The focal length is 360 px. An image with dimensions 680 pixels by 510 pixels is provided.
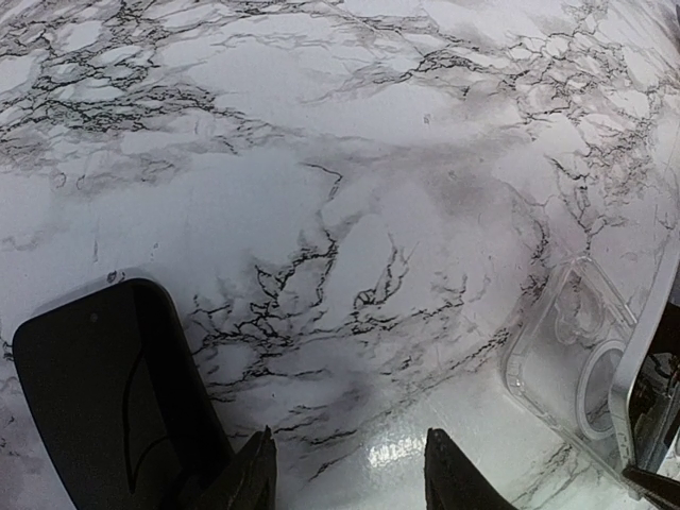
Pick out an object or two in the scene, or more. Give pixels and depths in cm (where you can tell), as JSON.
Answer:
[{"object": "marble table", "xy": [319, 128], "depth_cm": 13.8}, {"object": "clear phone case", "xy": [568, 356]}]

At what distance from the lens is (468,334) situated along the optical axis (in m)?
0.138

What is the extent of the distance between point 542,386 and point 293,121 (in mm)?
159

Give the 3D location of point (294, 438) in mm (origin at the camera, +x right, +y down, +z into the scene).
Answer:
(-19, 63, 118)

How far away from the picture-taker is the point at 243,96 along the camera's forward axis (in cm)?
13.4

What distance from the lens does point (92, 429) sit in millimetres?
93

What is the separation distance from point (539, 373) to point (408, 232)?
0.292 ft

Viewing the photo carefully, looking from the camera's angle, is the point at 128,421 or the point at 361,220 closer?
the point at 128,421

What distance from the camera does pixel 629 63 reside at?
21.5 centimetres

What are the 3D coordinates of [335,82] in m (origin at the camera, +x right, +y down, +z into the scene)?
(-0.005, -0.079, 0.144)

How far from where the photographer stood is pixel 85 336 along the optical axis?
0.321 ft

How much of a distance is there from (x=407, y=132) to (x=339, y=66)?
4.4 centimetres

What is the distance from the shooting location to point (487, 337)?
139 mm

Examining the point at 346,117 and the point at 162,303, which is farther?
the point at 346,117

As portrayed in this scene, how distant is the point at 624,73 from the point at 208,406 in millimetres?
358

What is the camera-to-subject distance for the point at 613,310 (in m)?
0.159

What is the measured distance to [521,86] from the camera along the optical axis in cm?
16.9
